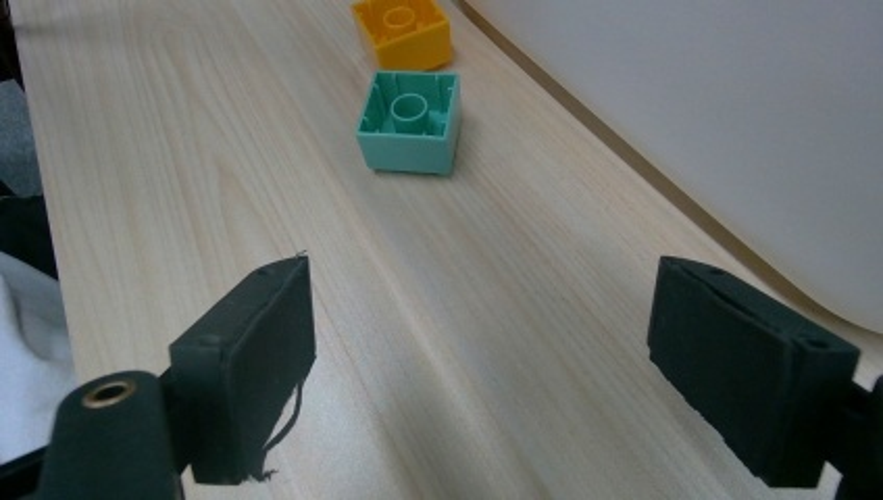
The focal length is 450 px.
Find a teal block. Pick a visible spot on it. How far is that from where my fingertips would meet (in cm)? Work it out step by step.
Where the fingertips would meet: at (476, 276), depth ≈ 11.2 cm
Teal block: at (409, 121), depth ≈ 15.4 cm
Forward = object depth - fingertip depth = 15.4 - 11.2 = 4.2 cm
Right of the fingertips ≈ -2.0 cm
Down from the fingertips ≈ -5.0 cm
Total distance = √(forward² + right² + down²) = √(4.2² + (-2.0)² + (-5.0)²) = 6.8 cm
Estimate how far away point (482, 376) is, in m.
0.13
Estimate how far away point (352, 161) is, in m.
0.18
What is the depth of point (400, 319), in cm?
14.3
